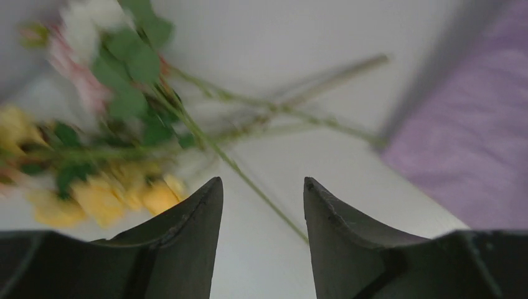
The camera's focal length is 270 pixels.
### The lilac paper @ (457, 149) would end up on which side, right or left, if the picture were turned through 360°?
right

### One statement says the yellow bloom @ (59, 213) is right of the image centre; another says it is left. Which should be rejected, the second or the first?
the first

